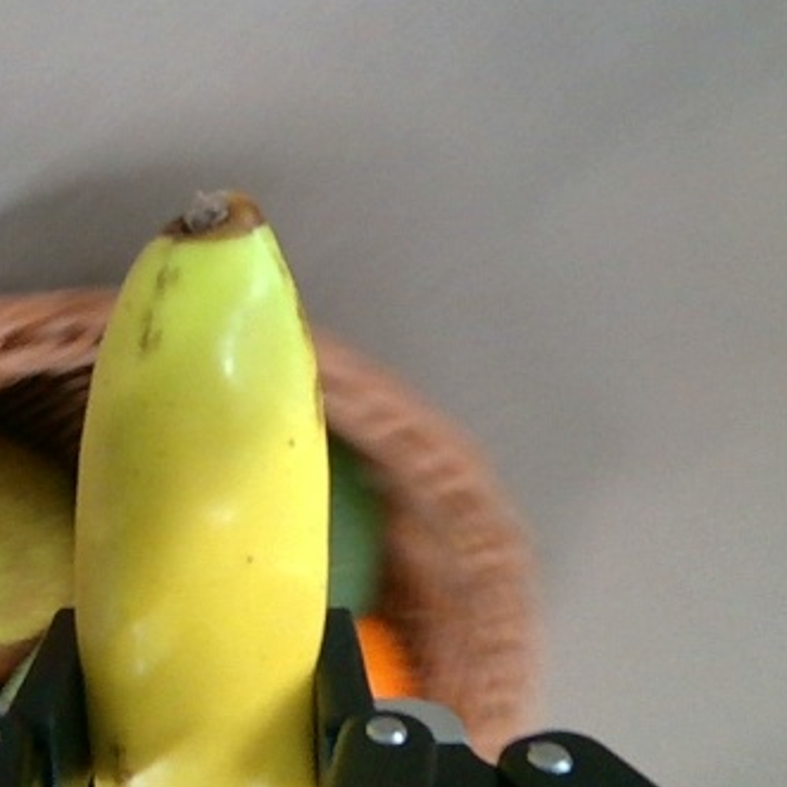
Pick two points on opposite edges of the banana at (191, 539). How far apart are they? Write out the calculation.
Real size ≈ 3.7 cm
Opposite edges: (77, 539), (326, 539)
Apparent size = 326 - 77 = 249 px
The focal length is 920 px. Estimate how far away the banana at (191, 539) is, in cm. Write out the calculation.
Depth = focal length · real size / apparent size = 920 · 3.7 / 249 = 13.7 cm
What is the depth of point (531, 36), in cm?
26.9
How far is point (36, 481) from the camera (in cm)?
25.4
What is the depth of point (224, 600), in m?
0.130
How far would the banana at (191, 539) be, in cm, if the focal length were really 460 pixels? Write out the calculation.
Depth = focal length · real size / apparent size = 460 · 3.7 / 249 = 6.8 cm
